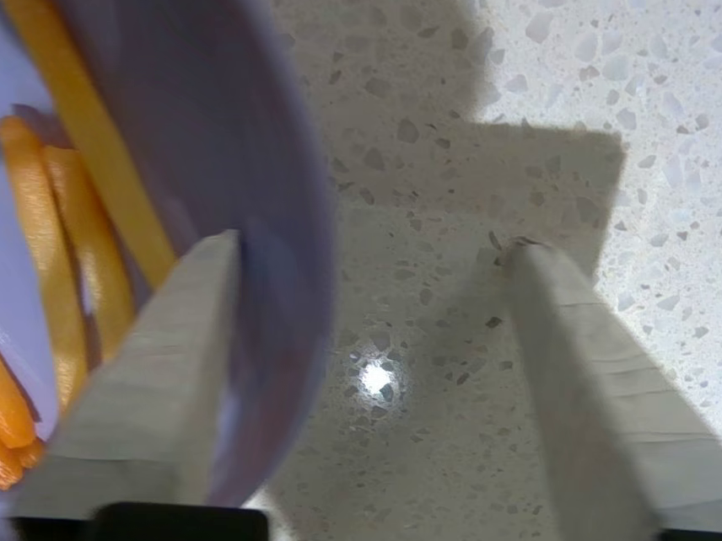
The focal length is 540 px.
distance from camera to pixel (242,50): 0.110 m
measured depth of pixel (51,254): 0.119 m
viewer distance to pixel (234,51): 0.110 m
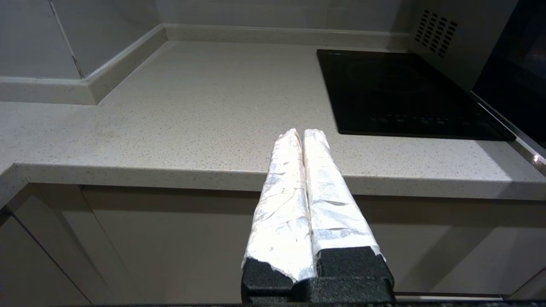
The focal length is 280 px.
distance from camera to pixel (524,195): 0.414 m
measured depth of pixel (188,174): 0.397 m
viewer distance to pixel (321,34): 0.842 m
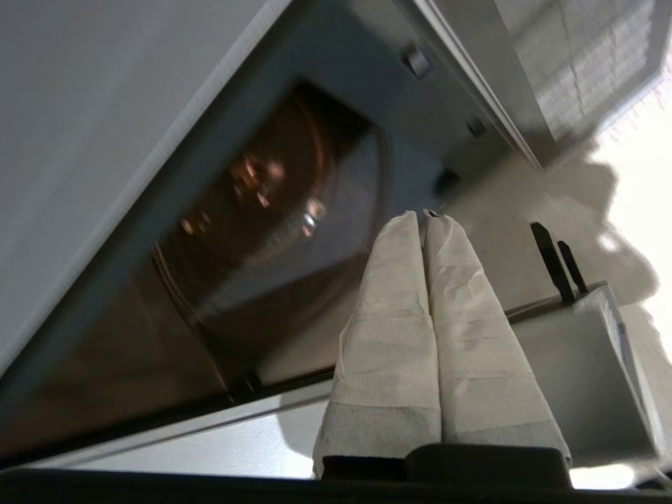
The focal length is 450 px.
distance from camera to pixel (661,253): 0.290 m
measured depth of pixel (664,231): 0.288 m
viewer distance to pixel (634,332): 0.298 m
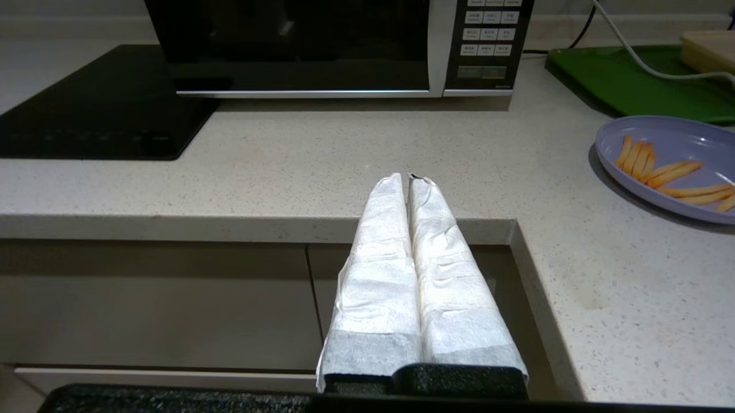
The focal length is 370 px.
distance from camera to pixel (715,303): 0.290 m
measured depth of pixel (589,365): 0.255 m
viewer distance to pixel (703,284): 0.303 m
